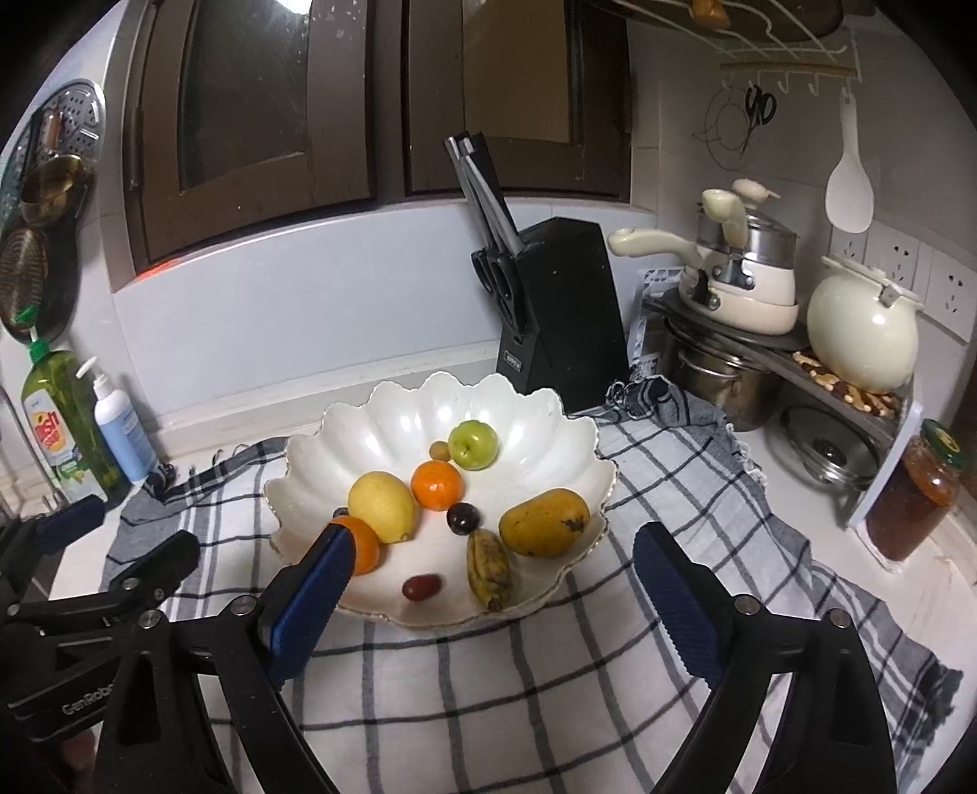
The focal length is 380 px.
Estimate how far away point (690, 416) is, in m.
0.406
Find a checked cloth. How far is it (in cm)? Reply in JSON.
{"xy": [578, 695], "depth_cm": 19.4}
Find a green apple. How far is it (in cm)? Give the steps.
Position in the image: (473, 442)
Endpoints: (448, 444), (498, 444)
Size in the image = 498 − 448 = 50 px
Real size ≈ 4.7 cm
Distance from the camera = focal length × real size / size in the image = 380 × 4.7 / 50 = 35.7 cm
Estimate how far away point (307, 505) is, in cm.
29.2
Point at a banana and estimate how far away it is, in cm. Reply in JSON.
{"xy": [490, 580], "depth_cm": 21.5}
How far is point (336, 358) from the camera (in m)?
0.442
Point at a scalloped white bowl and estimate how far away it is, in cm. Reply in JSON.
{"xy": [548, 451], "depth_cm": 36.0}
